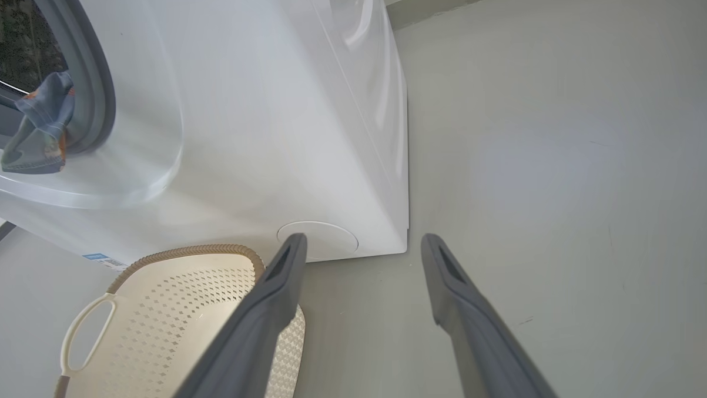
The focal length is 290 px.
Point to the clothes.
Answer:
(36,130)

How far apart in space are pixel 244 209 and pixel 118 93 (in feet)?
0.487

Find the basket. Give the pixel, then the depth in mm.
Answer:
[173,313], 450 mm

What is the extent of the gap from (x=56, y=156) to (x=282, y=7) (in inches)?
11.30

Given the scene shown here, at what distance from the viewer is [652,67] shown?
15.37 inches

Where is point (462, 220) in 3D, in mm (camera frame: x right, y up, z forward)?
(143, -28, 380)

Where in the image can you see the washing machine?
[261, 113]

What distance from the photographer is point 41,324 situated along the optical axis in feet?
2.133

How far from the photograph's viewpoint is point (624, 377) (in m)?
0.234

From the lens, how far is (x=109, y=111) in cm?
24.1

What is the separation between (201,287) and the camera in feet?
1.411

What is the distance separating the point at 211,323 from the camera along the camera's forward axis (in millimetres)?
461

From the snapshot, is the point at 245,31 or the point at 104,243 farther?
the point at 104,243

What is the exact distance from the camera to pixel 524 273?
0.314 metres

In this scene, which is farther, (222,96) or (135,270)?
(135,270)

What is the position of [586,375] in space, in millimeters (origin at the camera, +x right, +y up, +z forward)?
(205, -157, 246)

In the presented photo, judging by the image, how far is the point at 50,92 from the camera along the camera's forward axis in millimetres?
260

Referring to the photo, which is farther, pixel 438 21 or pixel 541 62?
pixel 438 21

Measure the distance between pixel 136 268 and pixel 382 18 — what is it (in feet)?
1.697

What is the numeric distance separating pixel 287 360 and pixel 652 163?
479 mm
